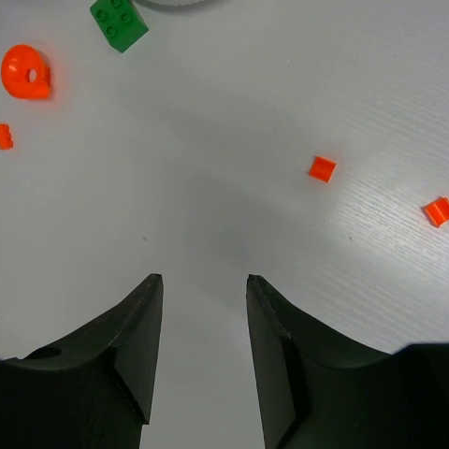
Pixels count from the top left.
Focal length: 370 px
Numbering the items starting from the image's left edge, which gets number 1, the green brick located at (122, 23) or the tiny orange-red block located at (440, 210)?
the green brick
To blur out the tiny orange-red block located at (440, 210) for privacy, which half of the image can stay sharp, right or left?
left
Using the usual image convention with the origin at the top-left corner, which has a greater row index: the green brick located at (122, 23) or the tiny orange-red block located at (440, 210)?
the tiny orange-red block
